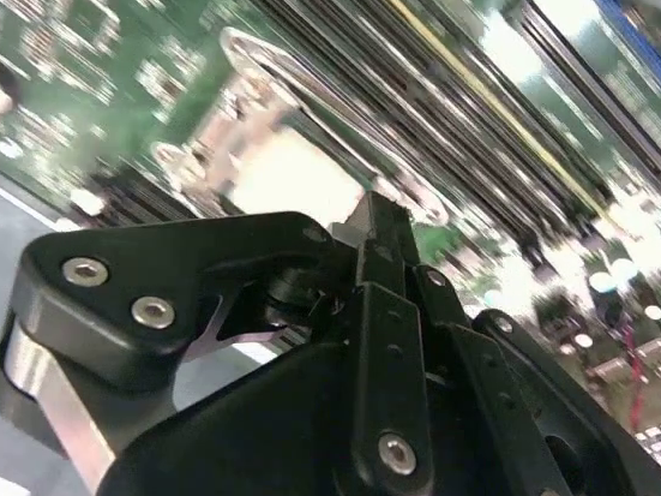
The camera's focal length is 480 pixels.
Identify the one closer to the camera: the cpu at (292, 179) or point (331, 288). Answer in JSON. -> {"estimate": "point (331, 288)"}
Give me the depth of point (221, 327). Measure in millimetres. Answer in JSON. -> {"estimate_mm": 103}
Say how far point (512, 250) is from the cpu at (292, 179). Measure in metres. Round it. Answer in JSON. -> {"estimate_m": 0.09}
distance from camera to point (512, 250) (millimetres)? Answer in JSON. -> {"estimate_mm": 190}
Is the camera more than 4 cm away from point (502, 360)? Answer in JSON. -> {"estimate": true}
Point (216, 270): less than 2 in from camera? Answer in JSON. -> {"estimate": false}
